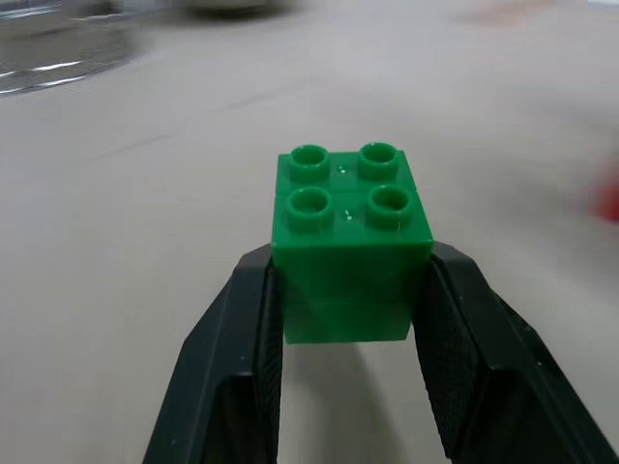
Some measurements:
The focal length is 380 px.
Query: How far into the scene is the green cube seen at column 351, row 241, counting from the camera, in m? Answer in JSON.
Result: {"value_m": 0.076}
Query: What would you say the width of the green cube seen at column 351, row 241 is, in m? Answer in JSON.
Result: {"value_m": 0.032}
